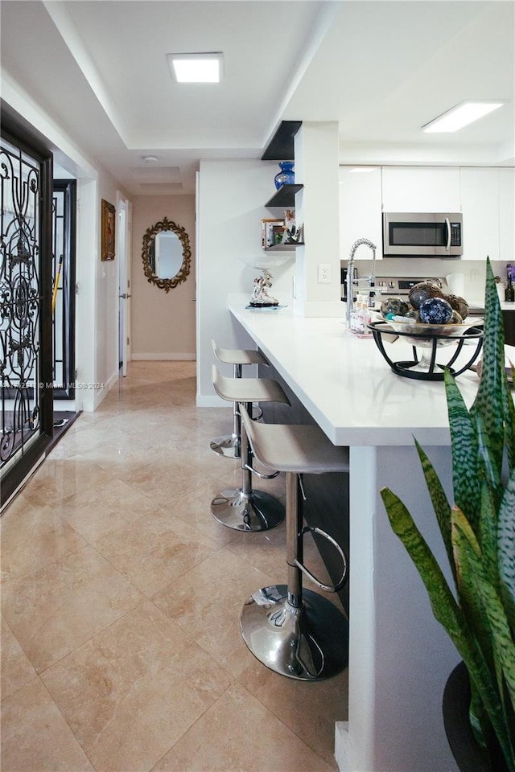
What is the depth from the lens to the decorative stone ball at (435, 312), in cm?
121.7
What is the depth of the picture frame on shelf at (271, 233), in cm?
403.5
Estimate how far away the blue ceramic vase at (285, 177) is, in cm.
363.7
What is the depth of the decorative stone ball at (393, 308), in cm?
148.2
